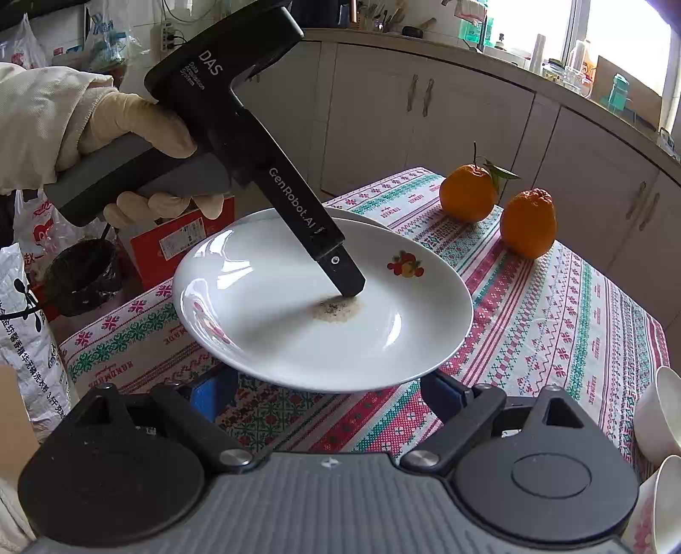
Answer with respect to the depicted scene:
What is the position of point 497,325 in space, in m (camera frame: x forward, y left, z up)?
(0.274, -0.162, -0.032)

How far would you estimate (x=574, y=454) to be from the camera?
0.047m

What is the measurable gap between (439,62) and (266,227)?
101.1 centimetres

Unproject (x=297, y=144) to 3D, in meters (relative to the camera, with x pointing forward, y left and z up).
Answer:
(1.355, 0.148, 0.685)

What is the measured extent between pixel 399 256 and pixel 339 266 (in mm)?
53

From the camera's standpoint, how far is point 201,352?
21.7 cm

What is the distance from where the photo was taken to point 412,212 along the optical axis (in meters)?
0.409

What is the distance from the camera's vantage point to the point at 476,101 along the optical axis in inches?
31.71

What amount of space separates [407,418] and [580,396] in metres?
0.187

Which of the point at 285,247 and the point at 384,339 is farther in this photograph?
the point at 285,247

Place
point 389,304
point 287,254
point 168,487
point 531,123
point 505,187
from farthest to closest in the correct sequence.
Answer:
point 505,187 → point 531,123 → point 287,254 → point 389,304 → point 168,487

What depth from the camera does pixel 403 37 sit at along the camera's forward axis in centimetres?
79.1

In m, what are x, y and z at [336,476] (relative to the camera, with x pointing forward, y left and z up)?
(0.052, -0.001, -0.034)

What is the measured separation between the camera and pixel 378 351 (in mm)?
153

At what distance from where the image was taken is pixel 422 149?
1.025m

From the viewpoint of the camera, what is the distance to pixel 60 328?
656mm

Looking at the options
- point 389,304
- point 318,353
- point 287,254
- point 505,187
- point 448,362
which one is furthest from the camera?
point 505,187

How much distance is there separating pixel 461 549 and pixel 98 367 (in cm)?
24.9

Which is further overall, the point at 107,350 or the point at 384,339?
the point at 107,350

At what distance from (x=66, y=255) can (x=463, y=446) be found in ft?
3.431

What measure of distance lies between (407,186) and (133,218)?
396mm

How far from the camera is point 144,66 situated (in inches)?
42.23

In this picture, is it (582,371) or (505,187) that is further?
(505,187)
